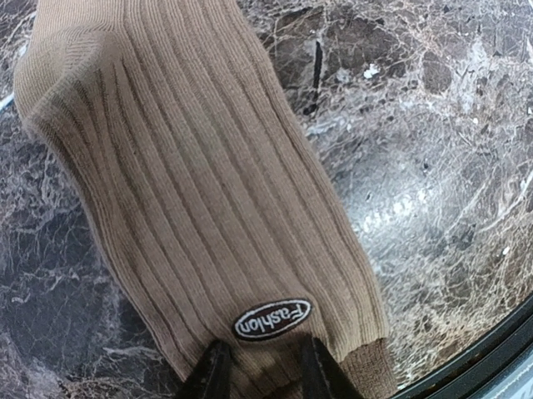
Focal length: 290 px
Fingers up or down in cam image for the tan sock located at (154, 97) ... up
lateral correction for the tan sock ... 3.5 centimeters left
TCP to the tan sock along tool axis ... 2.3 centimeters
